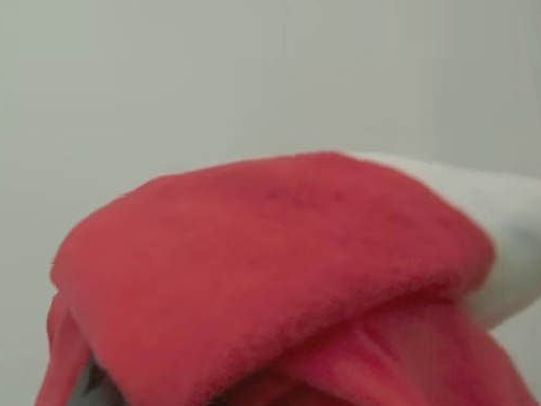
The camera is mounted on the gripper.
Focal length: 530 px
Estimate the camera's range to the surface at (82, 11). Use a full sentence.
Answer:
In camera coordinates, the surface at (82, 11) has a depth of 551 millimetres.
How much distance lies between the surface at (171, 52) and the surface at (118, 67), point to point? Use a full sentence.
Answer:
Measured in 3D, the distance from the surface at (171, 52) to the surface at (118, 67) is 66 millimetres.
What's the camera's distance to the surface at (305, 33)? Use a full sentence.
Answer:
The camera is separated from the surface at (305, 33) by 701 millimetres.
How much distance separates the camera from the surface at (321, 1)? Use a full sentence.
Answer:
The depth of the surface at (321, 1) is 719 millimetres.
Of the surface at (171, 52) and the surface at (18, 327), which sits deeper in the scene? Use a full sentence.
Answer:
Out of the surface at (171, 52) and the surface at (18, 327), the one further from the camera is the surface at (171, 52).
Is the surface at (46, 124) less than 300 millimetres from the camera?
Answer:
Nope
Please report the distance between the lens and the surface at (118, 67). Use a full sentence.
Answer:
The distance from the camera to the surface at (118, 67) is 564 millimetres.
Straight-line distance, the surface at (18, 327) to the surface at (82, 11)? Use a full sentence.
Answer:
Taking depth into account, the surface at (18, 327) and the surface at (82, 11) are 334 millimetres apart.
